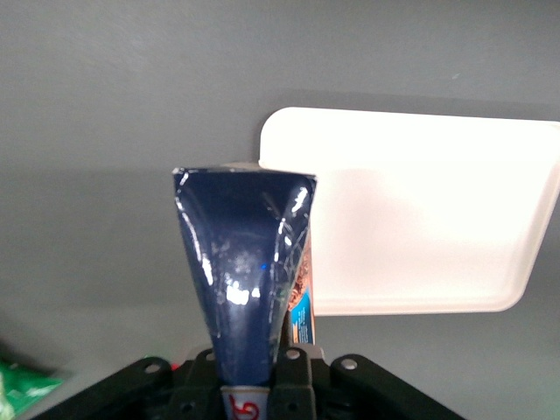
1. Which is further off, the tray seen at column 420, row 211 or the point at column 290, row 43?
The tray seen at column 420, row 211
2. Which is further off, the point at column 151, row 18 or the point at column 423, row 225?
The point at column 423, row 225
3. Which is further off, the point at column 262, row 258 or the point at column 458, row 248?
The point at column 458, row 248
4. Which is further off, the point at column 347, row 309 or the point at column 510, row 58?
The point at column 347, row 309
